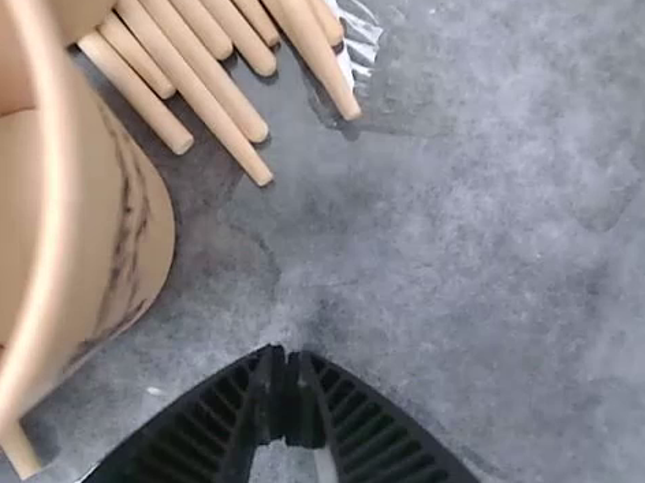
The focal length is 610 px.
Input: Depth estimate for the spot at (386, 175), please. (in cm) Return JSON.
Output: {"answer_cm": 15.0}
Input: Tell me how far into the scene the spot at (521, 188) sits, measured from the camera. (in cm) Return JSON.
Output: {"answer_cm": 14.8}
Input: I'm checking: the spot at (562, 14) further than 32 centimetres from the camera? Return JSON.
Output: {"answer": false}
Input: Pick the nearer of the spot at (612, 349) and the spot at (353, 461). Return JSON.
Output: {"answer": "spot at (353, 461)"}
